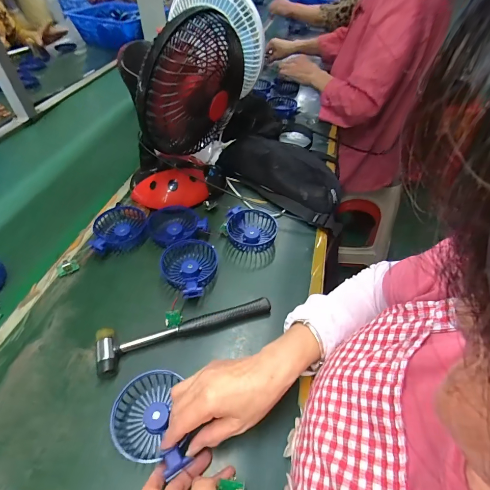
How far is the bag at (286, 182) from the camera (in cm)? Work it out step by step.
Edges: (218, 160), (340, 228)
Real size: about 29.9 cm
Size in pixels = sqrt((340 - 218)^2 + (228 - 160)^2) = 140 px
Focal length: about 310 px
Depth = focal length * real size / size in pixels = 310 * 29.9 / 140 = 66.2 cm
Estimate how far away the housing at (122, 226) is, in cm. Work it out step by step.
Edges: (92, 229), (147, 229)
Real size: about 9.9 cm
Size in pixels = 147 - 92 = 55 px
Depth = focal length * real size / size in pixels = 310 * 9.9 / 55 = 55.8 cm
